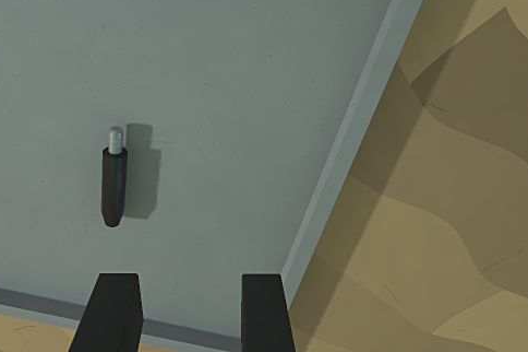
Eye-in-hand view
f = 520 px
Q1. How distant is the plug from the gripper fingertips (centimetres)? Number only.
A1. 10

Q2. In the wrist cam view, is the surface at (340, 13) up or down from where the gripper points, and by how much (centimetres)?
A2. 4 up

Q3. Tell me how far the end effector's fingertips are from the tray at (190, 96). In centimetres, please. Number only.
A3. 10

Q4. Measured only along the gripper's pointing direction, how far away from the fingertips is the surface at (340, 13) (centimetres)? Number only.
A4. 9

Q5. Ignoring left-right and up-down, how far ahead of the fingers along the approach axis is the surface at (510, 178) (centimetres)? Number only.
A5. 9

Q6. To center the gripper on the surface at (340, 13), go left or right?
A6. right

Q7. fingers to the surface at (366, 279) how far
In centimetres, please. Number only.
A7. 15

